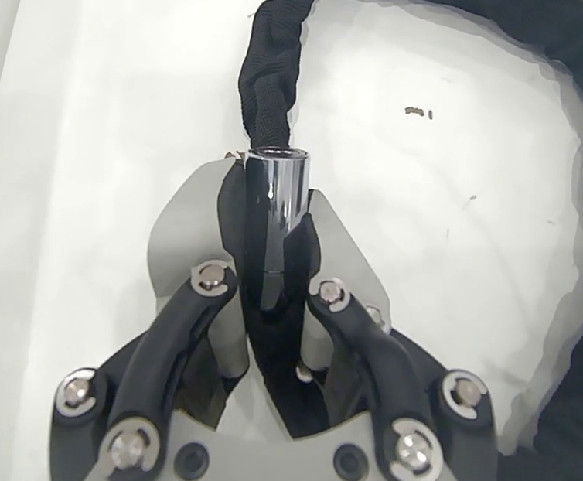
farther target (the chrome lock cylinder at [280, 189], the spot at pixel [465, 154]) - The spot at pixel [465, 154]
nearest pick (the spot at pixel [327, 354], the spot at pixel [192, 25]) - The spot at pixel [327, 354]
camera range to the spot at pixel [174, 325] - 77 mm
farther item, the spot at pixel [138, 24] vs the spot at pixel [150, 386] - The spot at pixel [138, 24]
estimated 3D distance, the chrome lock cylinder at [280, 189] to the spot at pixel [331, 356] - 48 mm
